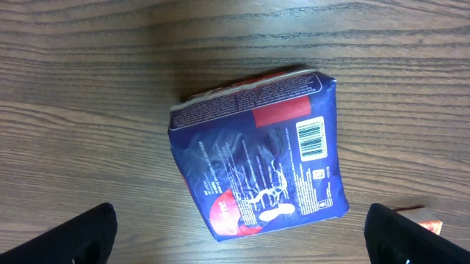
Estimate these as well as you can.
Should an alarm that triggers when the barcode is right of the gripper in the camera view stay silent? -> no
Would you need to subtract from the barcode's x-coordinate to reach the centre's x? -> yes
